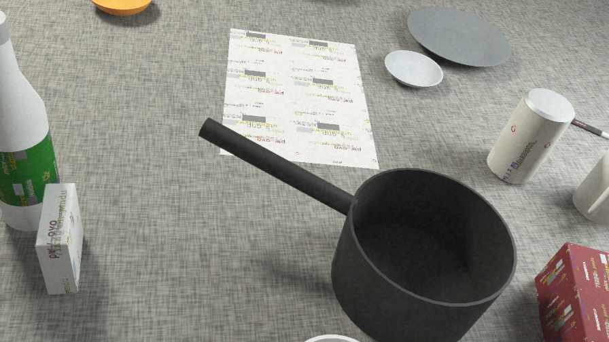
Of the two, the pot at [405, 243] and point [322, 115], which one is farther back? point [322, 115]
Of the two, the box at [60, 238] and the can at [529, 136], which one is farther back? can
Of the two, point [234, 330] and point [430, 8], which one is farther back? point [430, 8]
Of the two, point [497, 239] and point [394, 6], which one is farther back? point [394, 6]
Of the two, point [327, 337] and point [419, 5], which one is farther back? point [419, 5]
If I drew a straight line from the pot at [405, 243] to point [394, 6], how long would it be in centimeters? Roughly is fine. 58
